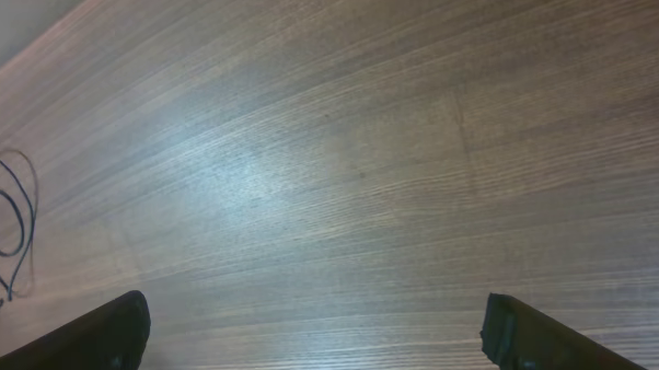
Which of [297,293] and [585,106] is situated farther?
[297,293]

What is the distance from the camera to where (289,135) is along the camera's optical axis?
0.370 m

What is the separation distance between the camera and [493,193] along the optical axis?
1.004 feet

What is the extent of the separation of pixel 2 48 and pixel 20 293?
0.397 meters

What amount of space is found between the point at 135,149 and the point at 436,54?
0.380m

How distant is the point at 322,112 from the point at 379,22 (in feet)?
0.320

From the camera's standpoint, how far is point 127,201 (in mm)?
468

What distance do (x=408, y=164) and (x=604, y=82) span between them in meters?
0.159

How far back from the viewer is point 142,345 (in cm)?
9.2

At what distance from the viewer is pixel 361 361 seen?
14.58 inches

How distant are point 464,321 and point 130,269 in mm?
426

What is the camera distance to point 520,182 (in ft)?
0.976

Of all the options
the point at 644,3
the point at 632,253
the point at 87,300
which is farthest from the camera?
the point at 87,300

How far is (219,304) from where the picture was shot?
43.0cm

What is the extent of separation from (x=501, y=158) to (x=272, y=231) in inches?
9.40

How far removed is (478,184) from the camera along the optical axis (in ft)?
1.014

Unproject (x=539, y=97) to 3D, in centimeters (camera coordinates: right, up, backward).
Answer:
(16.8, 7.0, -28.6)

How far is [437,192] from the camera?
32.3cm

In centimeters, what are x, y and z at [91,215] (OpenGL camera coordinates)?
(-34.1, -4.3, -49.8)

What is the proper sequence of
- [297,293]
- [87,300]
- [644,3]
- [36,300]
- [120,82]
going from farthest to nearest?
[36,300], [87,300], [120,82], [297,293], [644,3]

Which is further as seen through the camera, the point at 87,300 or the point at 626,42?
the point at 87,300

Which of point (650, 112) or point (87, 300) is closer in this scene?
point (650, 112)

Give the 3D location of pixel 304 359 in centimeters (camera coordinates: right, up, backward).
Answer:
(-2.7, -19.4, -39.5)
